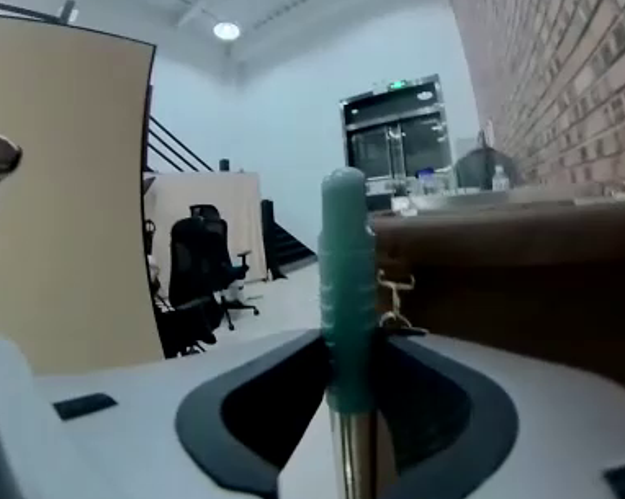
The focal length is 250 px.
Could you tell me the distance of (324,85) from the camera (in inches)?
165.83

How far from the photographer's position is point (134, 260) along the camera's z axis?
83.8cm

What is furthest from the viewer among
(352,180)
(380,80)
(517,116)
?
(380,80)

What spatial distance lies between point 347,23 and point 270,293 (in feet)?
16.753

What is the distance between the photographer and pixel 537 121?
2.284 feet

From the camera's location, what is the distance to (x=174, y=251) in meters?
1.845

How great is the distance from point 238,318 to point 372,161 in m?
3.352

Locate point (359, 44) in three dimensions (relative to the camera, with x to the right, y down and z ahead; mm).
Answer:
(774, -3810, 3616)

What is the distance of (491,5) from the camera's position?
75.6cm

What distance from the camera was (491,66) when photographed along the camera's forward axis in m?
1.242

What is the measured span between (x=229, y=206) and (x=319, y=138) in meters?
2.230

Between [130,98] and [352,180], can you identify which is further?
[130,98]

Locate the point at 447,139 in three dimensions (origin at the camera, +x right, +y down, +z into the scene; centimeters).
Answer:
(213.4, -170.9, 330.2)

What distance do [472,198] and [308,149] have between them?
4741 millimetres

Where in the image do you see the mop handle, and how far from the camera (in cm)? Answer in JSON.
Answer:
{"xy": [349, 267], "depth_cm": 9.2}

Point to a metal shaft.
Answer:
(352, 480)

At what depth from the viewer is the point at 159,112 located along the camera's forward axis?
13.311 ft

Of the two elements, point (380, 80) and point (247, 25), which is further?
point (247, 25)

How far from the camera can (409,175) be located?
3.853 m
